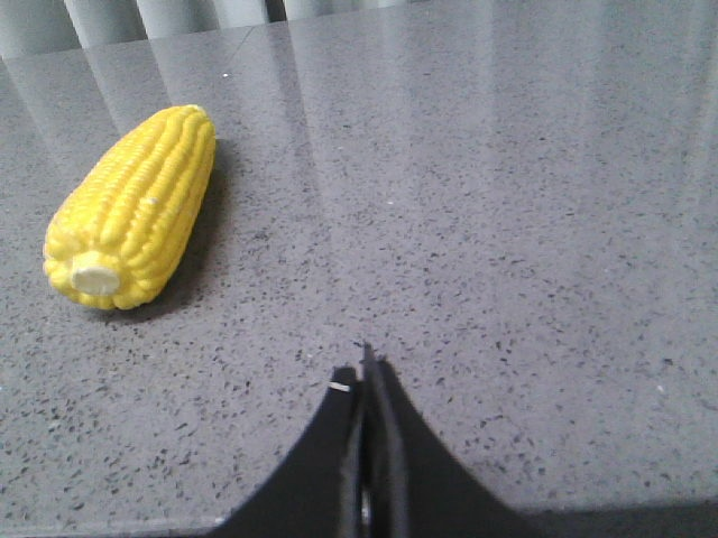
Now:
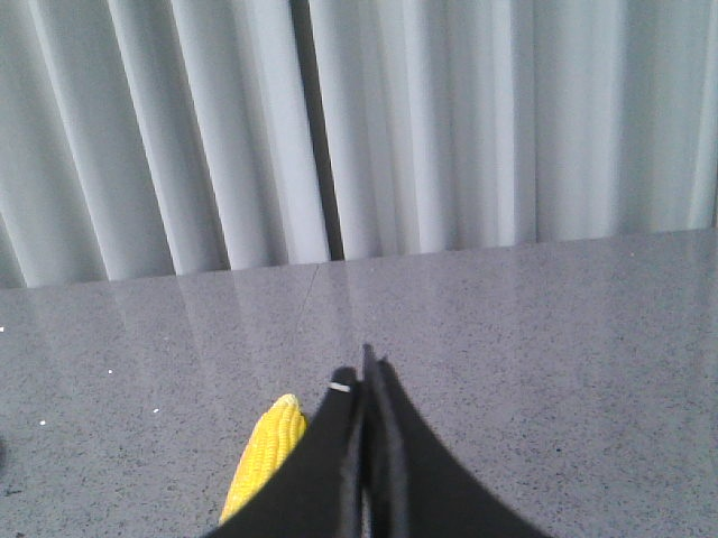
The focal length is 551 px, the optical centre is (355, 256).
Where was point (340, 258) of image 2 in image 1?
[282, 21]
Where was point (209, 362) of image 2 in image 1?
[108, 109]
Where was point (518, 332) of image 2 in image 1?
[494, 53]
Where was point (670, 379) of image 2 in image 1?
[683, 71]
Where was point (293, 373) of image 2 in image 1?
[211, 109]
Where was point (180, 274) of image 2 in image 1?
[86, 47]
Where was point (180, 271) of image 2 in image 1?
[86, 45]
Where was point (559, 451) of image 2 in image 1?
[542, 139]
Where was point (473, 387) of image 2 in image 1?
[436, 100]
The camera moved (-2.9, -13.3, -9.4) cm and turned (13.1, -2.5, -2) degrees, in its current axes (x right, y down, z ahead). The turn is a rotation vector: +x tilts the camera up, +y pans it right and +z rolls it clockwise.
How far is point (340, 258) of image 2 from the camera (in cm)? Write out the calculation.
Match in image 1: (282, 21)
Lens distortion: small
Without the rotation = (282, 21) rotated by (-13.1, 2.5, 2) degrees = (316, 158)
Parallax in y = 158 − 258 = -100 px
Pixels from centre = 158 − 256 = -98 px
Depth = (focal length × move down − pixels from centre × move ahead) / parallax = (551 × (-13.3) − (-98) × (-9.4)) / (-100) = (-7328.3 − 921.2) / (-100) = -8249.5 / (-100) = 82.5 cm
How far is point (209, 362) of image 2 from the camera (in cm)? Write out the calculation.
Match in image 1: (108, 109)
Lens distortion: small
Without the rotation = (108, 109) rotated by (-13.1, 2.5, 2) degrees = (147, 232)
Parallax in y = 232 − 362 = -130 px
Pixels from centre = 232 − 256 = -24 px
Depth = (focal length × move down − pixels from centre × move ahead) / parallax = (551 × (-13.3) − (-24) × (-9.4)) / (-130) = (-7328.3 − 225.6) / (-130) = -7553.9 / (-130) = 58.1 cm
